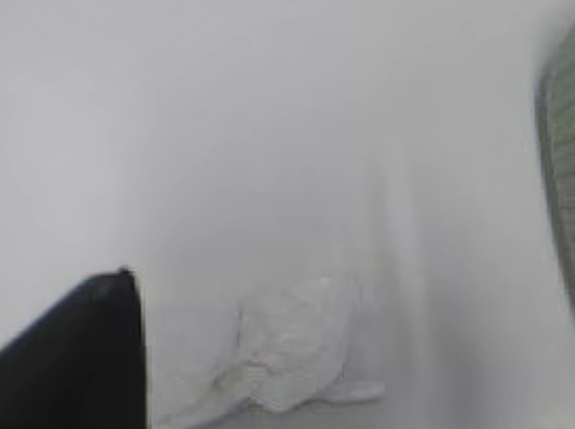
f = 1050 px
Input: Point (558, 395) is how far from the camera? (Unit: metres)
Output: 0.382 metres
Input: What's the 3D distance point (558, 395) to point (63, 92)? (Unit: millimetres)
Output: 205 millimetres
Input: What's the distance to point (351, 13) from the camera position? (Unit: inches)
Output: 15.1 inches
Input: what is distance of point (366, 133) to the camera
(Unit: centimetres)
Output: 38.0 centimetres
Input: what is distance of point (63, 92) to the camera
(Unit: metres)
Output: 0.367 metres
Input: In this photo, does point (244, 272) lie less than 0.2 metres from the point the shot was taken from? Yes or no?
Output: no
